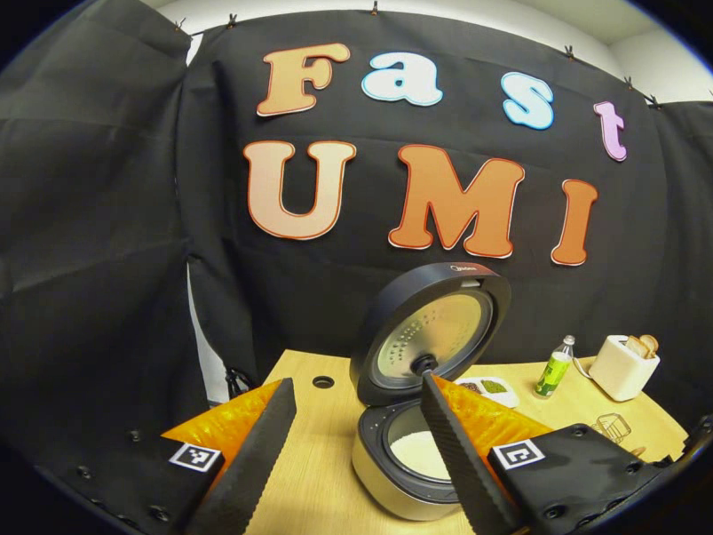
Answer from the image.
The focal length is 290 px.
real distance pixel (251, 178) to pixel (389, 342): 68.7 cm
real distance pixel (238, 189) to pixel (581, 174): 111.7 cm
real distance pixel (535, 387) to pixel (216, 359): 113.9 cm
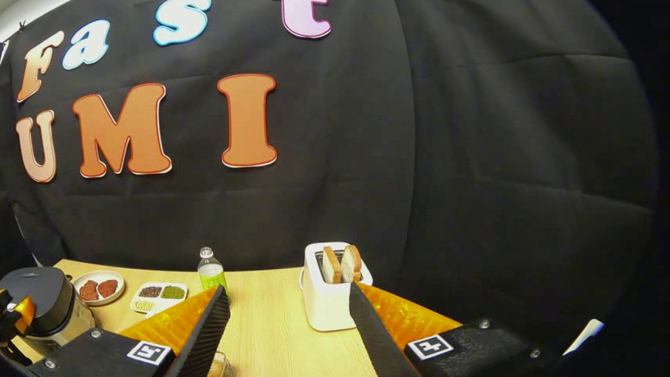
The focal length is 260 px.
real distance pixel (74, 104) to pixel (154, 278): 73.9 cm
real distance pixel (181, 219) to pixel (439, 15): 115.6 cm
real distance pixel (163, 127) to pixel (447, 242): 95.5 cm
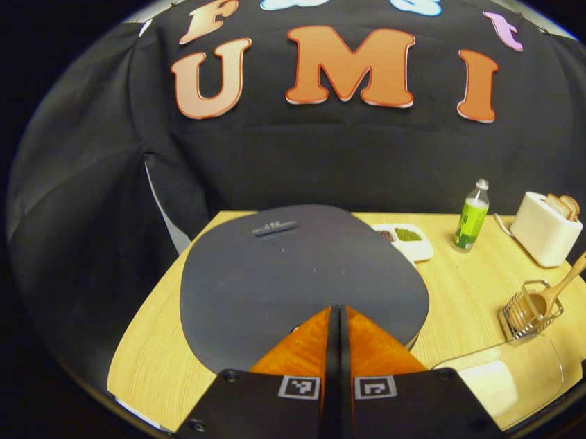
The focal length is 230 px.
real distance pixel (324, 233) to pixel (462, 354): 30.7 cm
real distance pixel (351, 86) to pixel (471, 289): 64.4 cm
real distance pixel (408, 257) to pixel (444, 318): 18.5 cm
